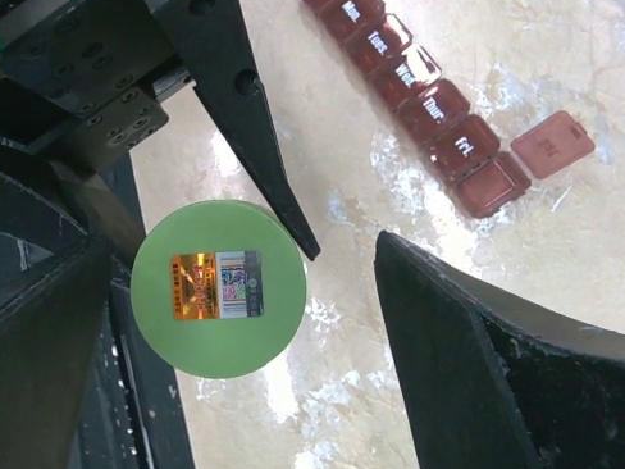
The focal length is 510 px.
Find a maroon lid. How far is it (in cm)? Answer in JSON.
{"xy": [438, 108], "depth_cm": 31.3}
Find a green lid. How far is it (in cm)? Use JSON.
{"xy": [217, 281], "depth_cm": 13.9}
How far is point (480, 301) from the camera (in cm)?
9.1
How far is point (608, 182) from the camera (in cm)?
30.6
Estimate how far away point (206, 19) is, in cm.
12.8
